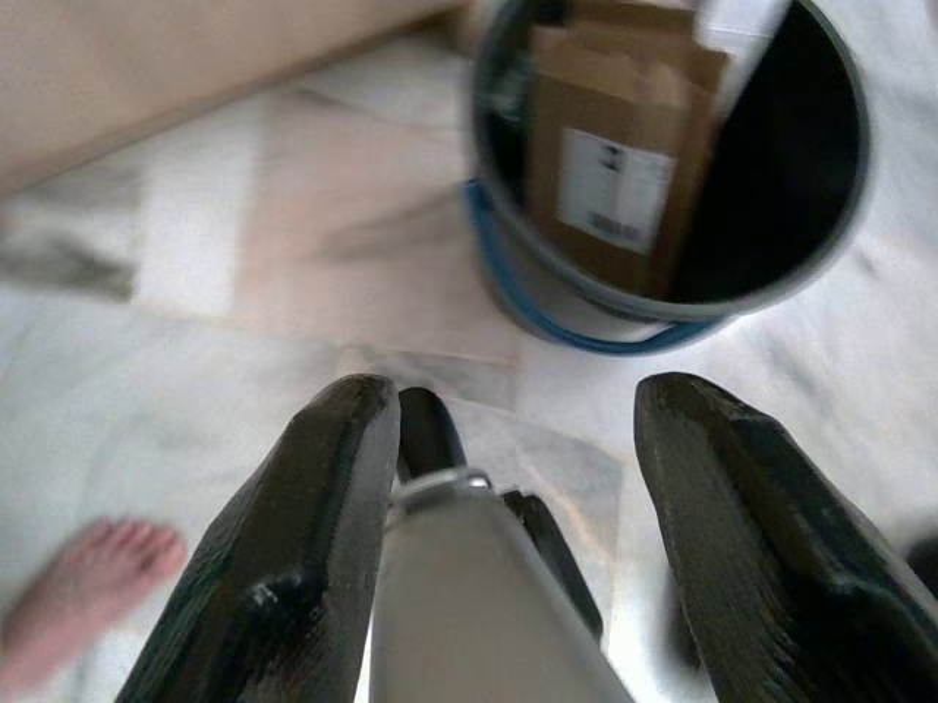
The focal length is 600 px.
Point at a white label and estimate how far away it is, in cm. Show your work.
Location: (613, 183)
Edge pixels: (560, 177), (663, 207)
Size in pixels = sqrt((663 - 560)^2 + (207 - 177)^2) = 107 px
Actual size ≈ 9.4 cm
Depth = focal length * actual size / size in pixels = 600 * 9.4 / 107 = 52.7 cm
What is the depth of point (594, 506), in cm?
62.7
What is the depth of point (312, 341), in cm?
63.6
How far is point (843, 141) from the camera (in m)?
0.423
